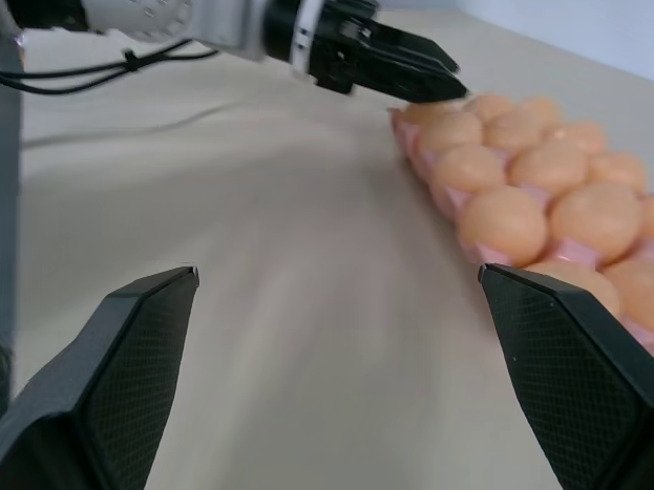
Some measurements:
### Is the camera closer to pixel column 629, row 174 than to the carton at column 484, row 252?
nope

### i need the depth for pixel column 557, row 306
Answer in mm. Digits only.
72

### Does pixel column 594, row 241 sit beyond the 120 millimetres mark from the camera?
yep

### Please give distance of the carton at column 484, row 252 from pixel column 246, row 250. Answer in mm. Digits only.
131

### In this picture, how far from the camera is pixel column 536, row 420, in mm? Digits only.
78

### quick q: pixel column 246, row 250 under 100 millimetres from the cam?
nope

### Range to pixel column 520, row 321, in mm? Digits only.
86

